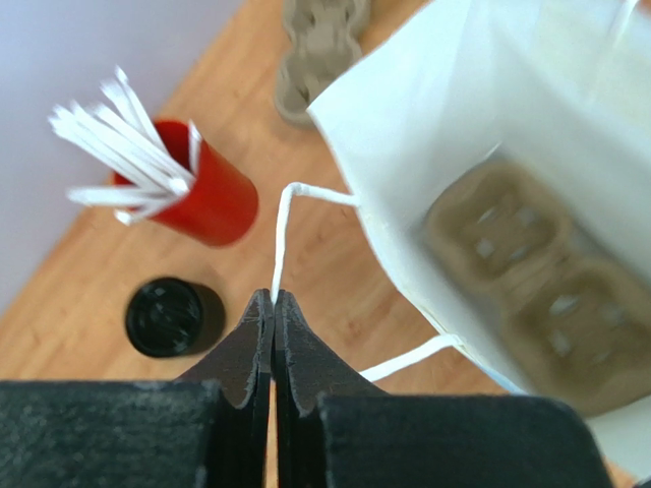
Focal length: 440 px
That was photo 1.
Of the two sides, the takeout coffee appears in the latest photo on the left.
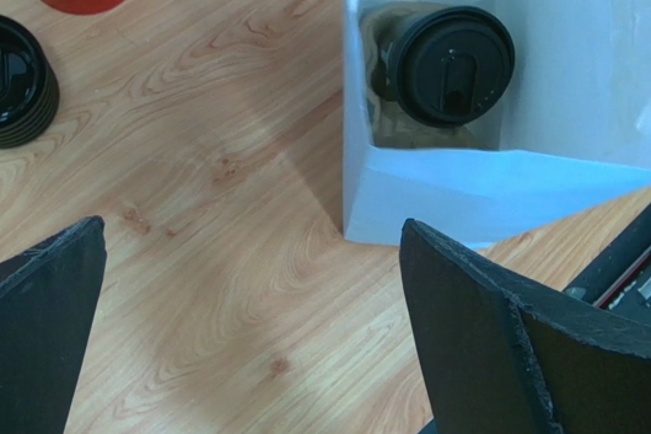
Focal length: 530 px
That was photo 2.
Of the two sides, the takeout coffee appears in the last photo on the right.
